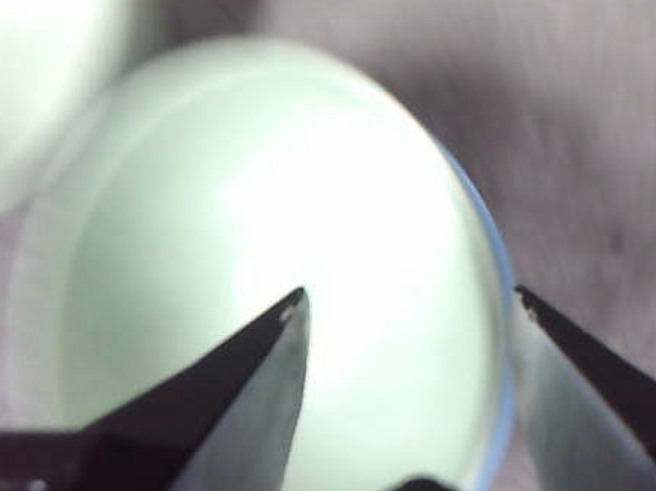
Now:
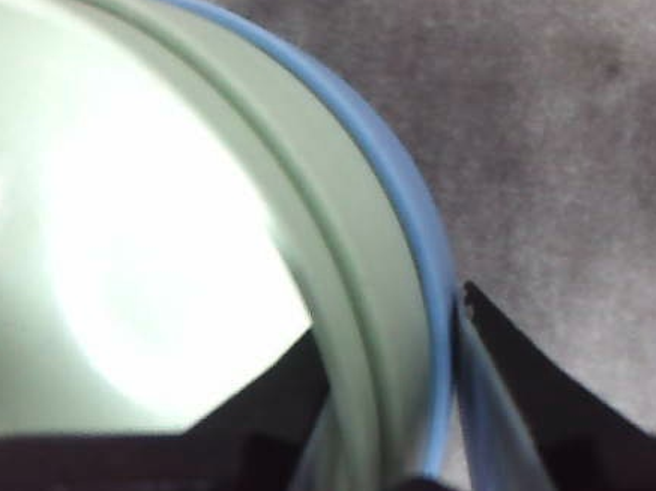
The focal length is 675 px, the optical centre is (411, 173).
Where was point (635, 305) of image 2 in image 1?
hidden
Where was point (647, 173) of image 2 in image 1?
[633, 328]
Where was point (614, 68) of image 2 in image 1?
[619, 244]
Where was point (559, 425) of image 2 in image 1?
on the gripper
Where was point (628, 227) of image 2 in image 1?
hidden
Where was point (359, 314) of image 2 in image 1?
moved
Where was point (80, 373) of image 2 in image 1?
hidden
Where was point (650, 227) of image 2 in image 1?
hidden
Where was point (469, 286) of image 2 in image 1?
on the gripper
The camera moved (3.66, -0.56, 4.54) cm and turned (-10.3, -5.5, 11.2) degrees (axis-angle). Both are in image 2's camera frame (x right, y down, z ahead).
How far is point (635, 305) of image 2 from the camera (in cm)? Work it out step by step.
Same point in image 1: hidden, so can't triangulate
Depth by eye ≈ 15.6 cm
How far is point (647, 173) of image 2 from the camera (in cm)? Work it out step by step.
Same point in image 1: (633, 328)
Lens distortion: small
Without the rotation = (633, 328) rotated by (10.3, 5.5, -11.2) degrees = (717, 155)
Parallax in x = 717 − 647 = 70 px
Pixels from centre = 717 − 411 = 306 px
Depth = (focal length × move right − pixels from centre × move ahead) / parallax = (675 × 3.66 − 306 × 4.54) / 70 = (2470.5 − 1389.24) / 70 = 1081.26 / 70 = 15.4 cm
